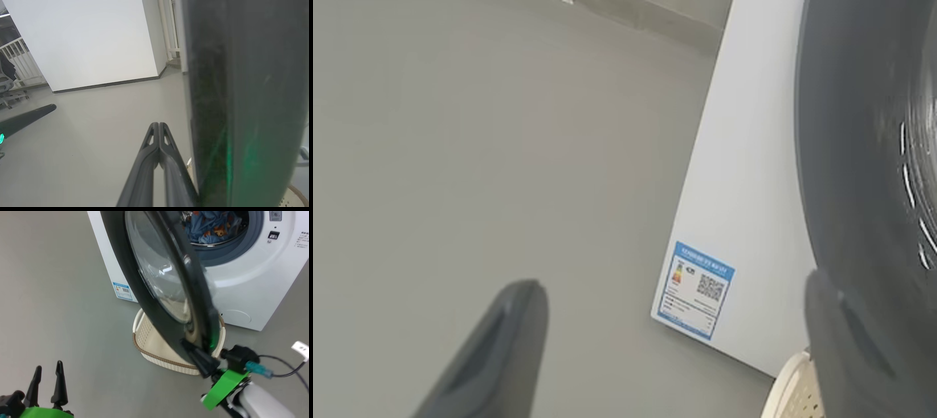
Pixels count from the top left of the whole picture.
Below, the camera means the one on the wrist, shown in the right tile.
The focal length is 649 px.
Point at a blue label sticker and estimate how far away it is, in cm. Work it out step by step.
Pixel: (695, 287)
Edges: (664, 281), (723, 303)
Apparent size = √((723 − 664)² + (303 − 281)²) = 63 px
Physical size ≈ 6.6 cm
Distance = focal length × physical size ÷ apparent size = 649 × 6.6 ÷ 63 = 68.0 cm
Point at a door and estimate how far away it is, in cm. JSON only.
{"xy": [878, 46], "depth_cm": 46.4}
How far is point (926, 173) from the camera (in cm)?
51.0
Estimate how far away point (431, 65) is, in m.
1.040
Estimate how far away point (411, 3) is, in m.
1.175
